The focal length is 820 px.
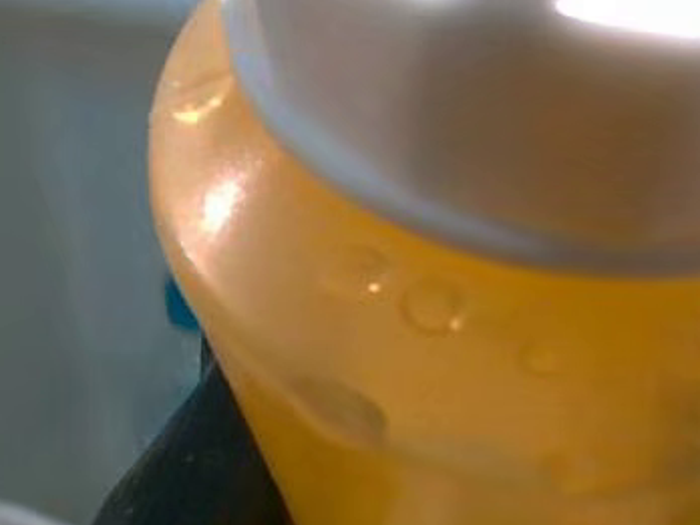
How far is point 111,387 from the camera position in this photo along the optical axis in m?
0.360

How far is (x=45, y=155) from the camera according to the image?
1.008 feet

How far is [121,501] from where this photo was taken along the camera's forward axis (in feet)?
0.209

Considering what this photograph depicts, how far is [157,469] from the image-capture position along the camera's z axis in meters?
0.065

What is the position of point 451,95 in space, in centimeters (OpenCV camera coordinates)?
(0.8, -1.2, 6.0)

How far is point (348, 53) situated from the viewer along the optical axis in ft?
0.201

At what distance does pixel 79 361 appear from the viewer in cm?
36.0

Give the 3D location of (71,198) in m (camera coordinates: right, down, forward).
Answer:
(-0.105, -0.024, 0.319)

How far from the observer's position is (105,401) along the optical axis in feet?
1.195

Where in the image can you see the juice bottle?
(564, 375)

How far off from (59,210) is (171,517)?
284 mm

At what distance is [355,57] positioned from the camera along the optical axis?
0.061 m
